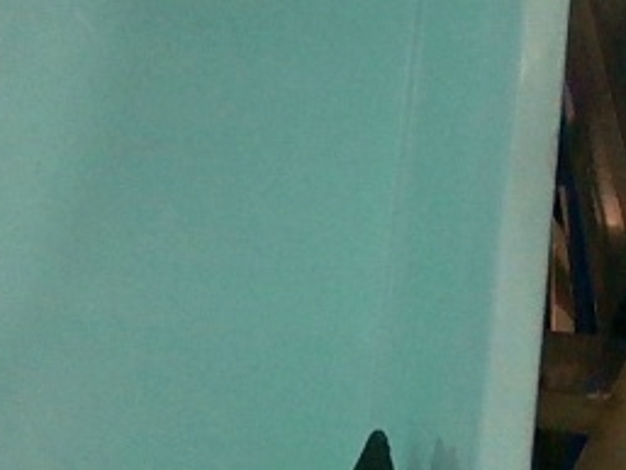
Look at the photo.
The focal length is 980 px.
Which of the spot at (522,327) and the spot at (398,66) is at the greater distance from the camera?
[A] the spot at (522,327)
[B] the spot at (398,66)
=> [B] the spot at (398,66)
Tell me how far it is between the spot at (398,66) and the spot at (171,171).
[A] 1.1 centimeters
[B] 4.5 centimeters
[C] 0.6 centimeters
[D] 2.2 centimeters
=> [B] 4.5 centimeters
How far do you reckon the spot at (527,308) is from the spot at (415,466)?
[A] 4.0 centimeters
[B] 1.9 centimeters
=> [B] 1.9 centimeters
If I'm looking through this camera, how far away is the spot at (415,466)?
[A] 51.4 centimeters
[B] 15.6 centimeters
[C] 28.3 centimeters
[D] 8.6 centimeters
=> [D] 8.6 centimeters
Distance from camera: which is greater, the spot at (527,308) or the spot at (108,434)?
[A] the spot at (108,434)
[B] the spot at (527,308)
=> [A] the spot at (108,434)
